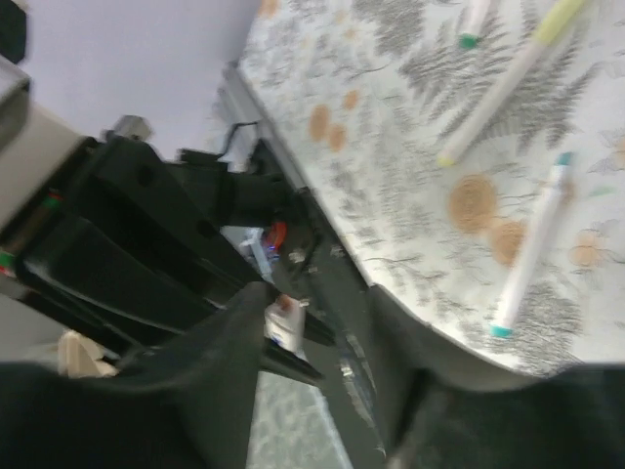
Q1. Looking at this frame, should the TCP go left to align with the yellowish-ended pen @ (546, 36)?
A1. no

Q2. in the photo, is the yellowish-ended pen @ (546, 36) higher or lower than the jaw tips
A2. In the photo, the yellowish-ended pen @ (546, 36) appears higher than the jaw tips.

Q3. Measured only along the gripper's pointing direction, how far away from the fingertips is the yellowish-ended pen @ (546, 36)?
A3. 0.16 m along the approach axis.

